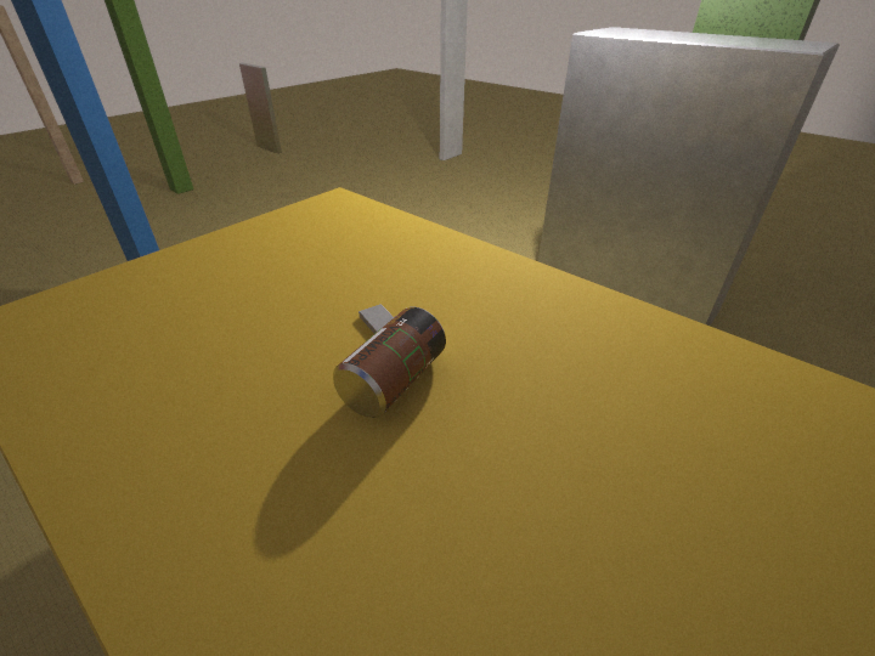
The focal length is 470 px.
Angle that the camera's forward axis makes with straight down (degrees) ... 53
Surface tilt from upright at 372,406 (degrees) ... 0
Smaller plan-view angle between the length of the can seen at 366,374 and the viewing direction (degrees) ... 31
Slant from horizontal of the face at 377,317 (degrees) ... 0
